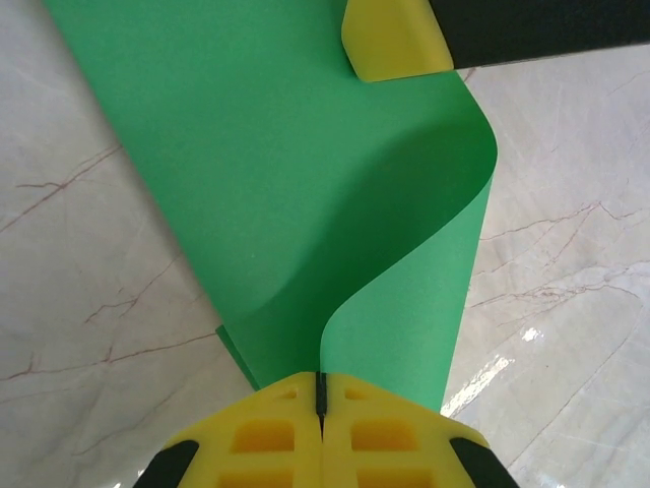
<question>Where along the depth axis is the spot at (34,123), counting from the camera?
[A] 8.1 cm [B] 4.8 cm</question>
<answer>[A]</answer>
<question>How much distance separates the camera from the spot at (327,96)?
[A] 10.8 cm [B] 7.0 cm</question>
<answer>[A]</answer>
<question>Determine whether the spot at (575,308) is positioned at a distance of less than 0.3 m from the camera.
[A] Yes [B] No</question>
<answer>[A]</answer>
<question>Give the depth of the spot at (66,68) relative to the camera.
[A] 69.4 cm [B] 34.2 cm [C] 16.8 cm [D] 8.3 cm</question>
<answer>[D]</answer>
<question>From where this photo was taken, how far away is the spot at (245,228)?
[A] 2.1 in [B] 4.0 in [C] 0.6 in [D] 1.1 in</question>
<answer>[B]</answer>
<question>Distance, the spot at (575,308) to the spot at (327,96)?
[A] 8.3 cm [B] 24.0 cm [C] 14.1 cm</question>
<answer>[C]</answer>
